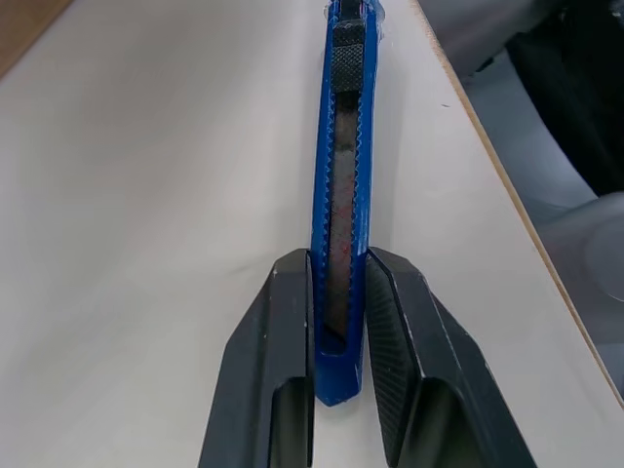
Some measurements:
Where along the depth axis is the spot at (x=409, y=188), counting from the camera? It's about 10.0 cm away.
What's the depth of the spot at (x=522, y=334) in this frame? Maybe 9.1 cm.
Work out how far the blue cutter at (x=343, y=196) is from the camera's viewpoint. Looks like 10.0 cm.
